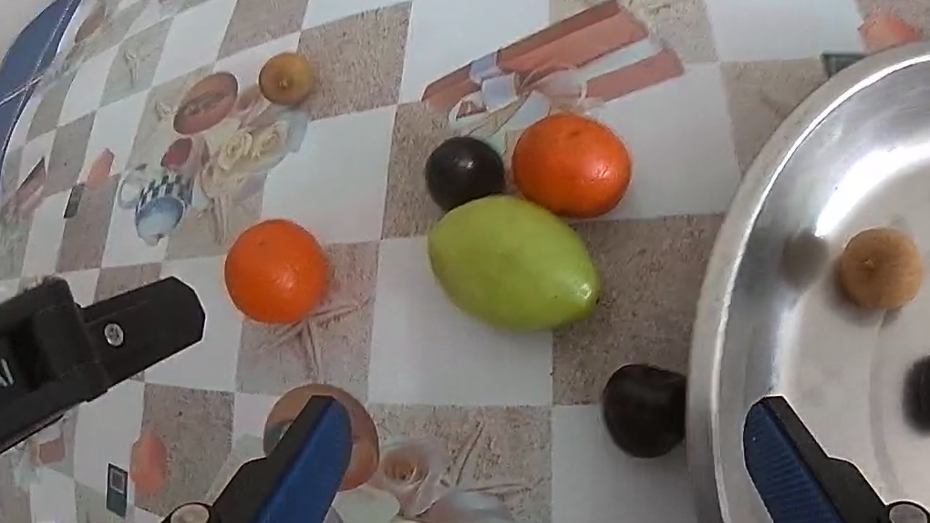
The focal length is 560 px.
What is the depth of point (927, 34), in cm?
18.1
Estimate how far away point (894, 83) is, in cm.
15.0
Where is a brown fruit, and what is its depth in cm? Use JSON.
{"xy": [877, 269], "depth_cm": 14.3}
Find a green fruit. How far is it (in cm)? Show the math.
Pixel: (508, 261)
Endpoints: (480, 198), (542, 328)
Size in pixels = √((542 − 480)² + (328 − 198)²) = 144 px
Real size ≈ 4.2 cm
Distance from the camera = focal length × real size / size in pixels = 560 × 4.2 / 144 = 16.3 cm
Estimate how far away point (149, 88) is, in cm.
28.8
